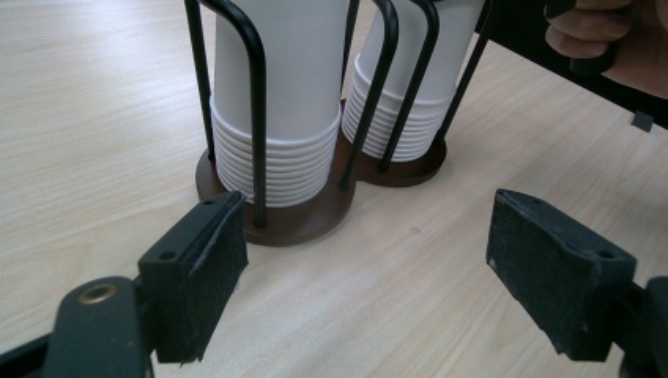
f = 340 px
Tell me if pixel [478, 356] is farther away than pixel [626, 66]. no
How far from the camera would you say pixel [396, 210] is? about 24.7 cm
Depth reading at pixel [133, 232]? about 19.9 cm
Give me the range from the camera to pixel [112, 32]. about 34.7 cm
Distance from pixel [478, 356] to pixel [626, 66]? about 20.5 cm
